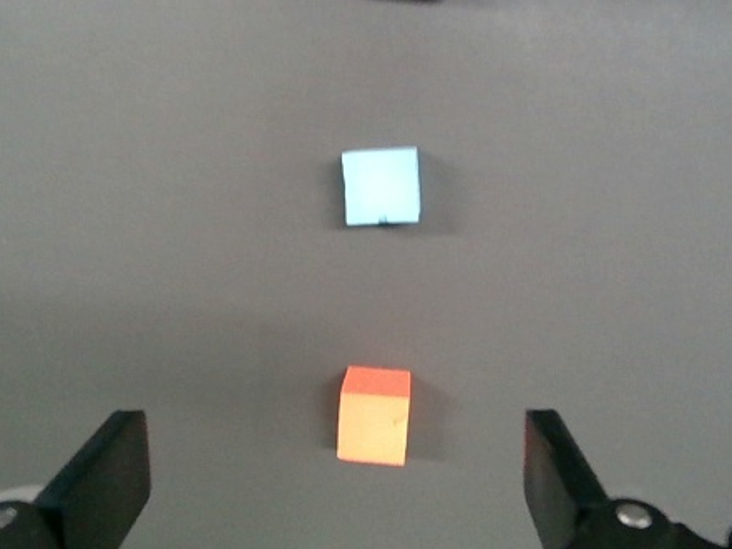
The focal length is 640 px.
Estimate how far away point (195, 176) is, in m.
0.604
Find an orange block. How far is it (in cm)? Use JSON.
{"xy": [374, 393], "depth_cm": 55.6}
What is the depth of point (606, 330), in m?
0.590
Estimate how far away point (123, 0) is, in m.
0.590
